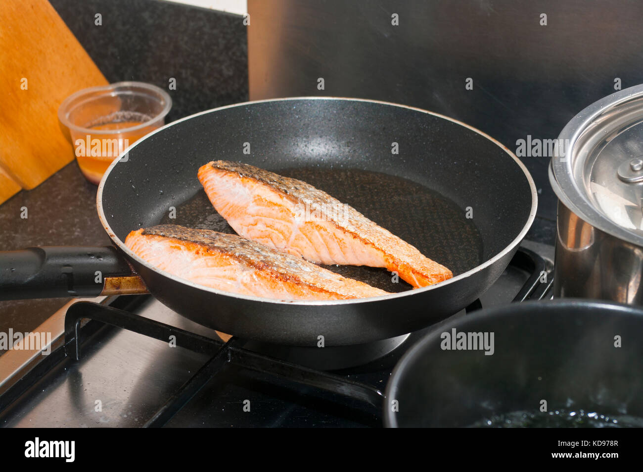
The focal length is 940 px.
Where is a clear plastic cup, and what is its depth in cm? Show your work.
Position in the image: (111, 122)
Endpoints: (73, 145), (162, 89)
Apparent size = √((162 - 73)² + (145 - 89)²) = 105 px
Actual size ≈ 8.7 cm
Depth = focal length · actual size / apparent size = 940 · 8.7 / 105 = 77.9 cm
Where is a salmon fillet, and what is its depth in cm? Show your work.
Position in the image: (240, 265)
Endpoints: (124, 240), (385, 294)
Apparent size = √((385 - 124)² + (294 - 240)²) = 267 px
Actual size ≈ 16.0 cm
Depth = focal length · actual size / apparent size = 940 · 16.0 / 267 = 56.3 cm
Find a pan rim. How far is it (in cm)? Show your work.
Position in the image: (321, 302)
Endpoints: (96, 206), (536, 206)
Apparent size = 536 - 96 = 440 px
Actual size ≈ 25.1 cm
Depth = focal length · actual size / apparent size = 940 · 25.1 / 440 = 53.6 cm
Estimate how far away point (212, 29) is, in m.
0.76
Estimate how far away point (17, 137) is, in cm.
73.5
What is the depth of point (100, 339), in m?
0.60
